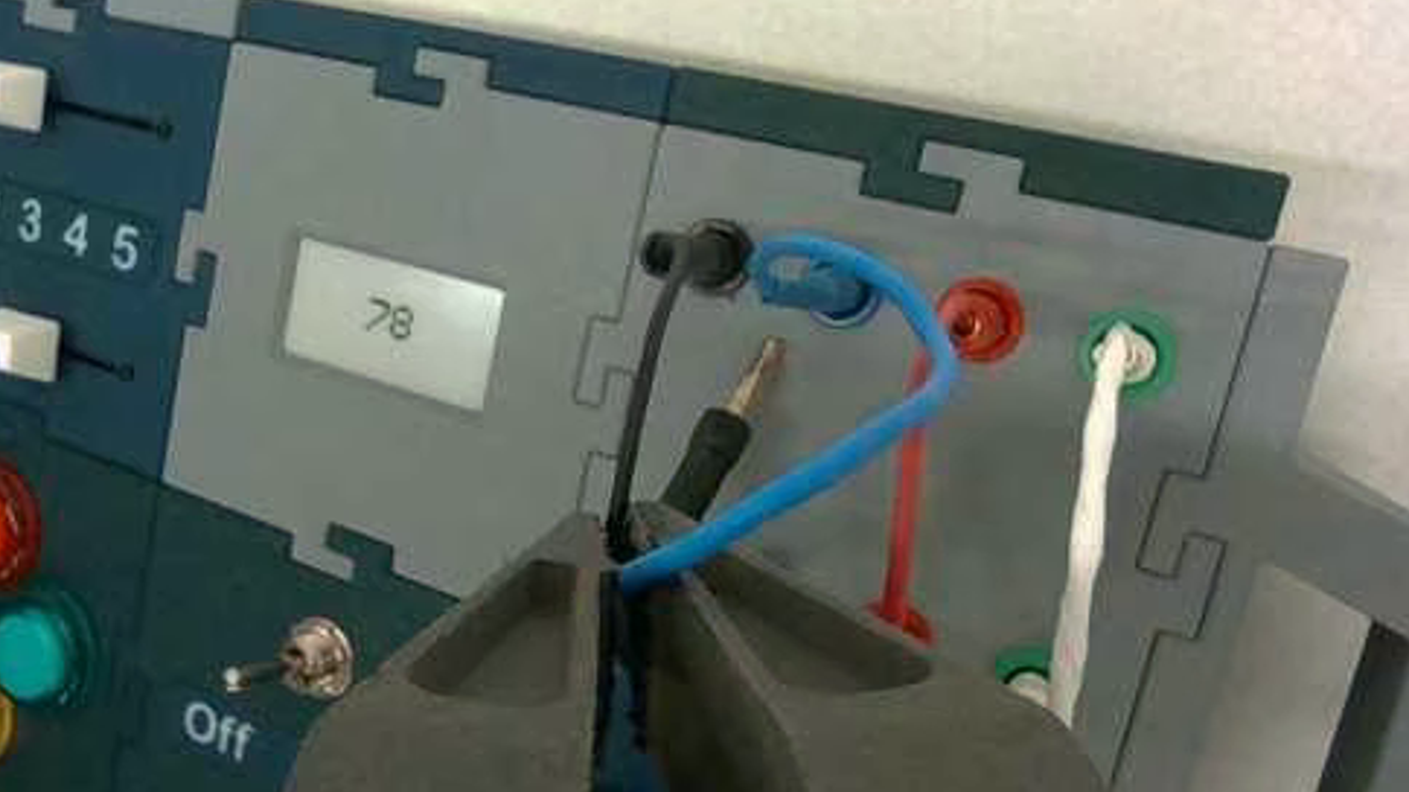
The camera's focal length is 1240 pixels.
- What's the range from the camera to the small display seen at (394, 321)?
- 249 millimetres
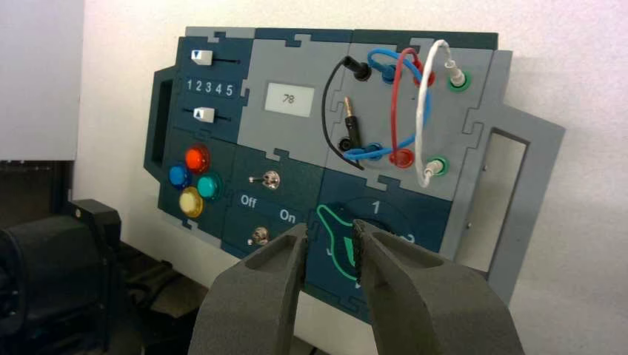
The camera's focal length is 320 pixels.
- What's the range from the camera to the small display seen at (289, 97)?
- 271 millimetres
